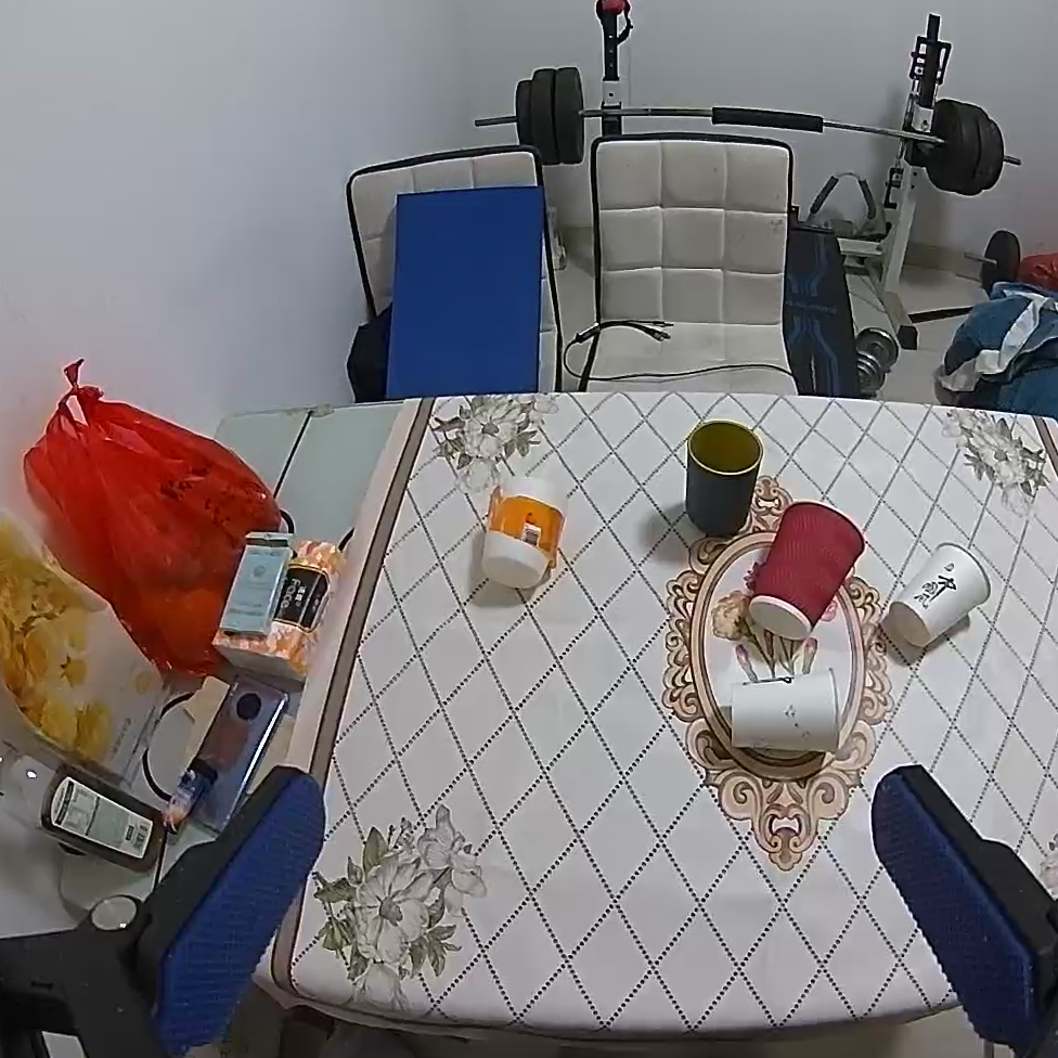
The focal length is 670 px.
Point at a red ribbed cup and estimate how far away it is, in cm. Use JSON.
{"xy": [817, 545], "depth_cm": 58.5}
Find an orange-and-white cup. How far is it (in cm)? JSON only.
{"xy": [523, 540], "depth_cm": 61.9}
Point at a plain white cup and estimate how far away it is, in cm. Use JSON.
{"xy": [950, 589], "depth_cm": 56.3}
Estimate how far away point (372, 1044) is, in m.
0.922
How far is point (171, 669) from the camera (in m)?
0.612
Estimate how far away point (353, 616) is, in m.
0.655
